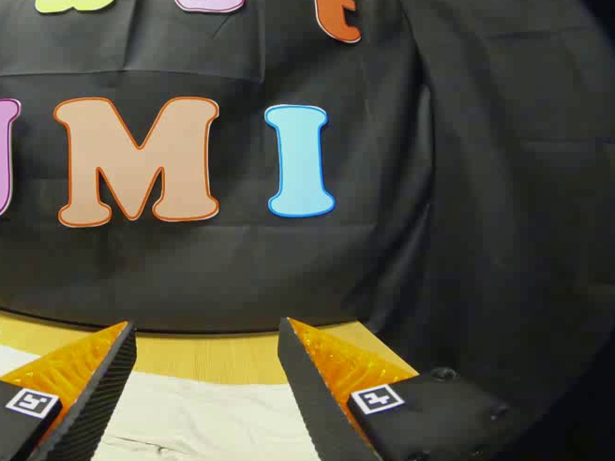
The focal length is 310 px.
[INFO] the table seen at (x=205, y=353) distance to camera: 59 centimetres
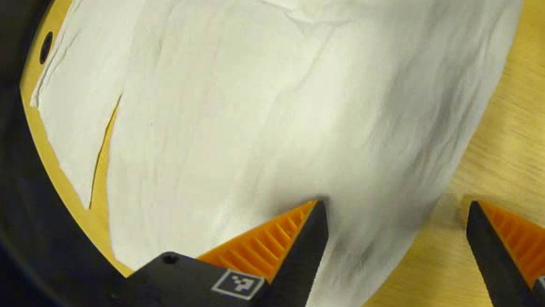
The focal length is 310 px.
[INFO] the point at (x=285, y=105) distance to camera: 17 centimetres
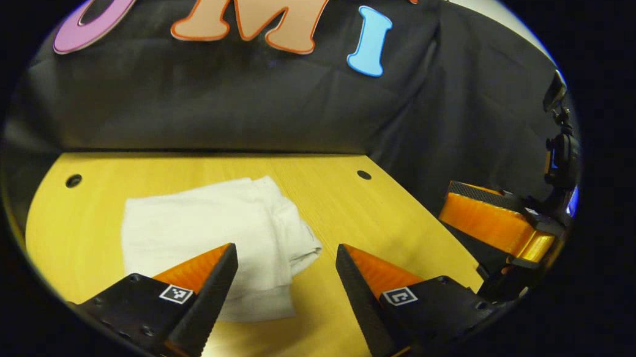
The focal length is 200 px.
[INFO] the table seen at (x=389, y=211) distance to camera: 39 centimetres
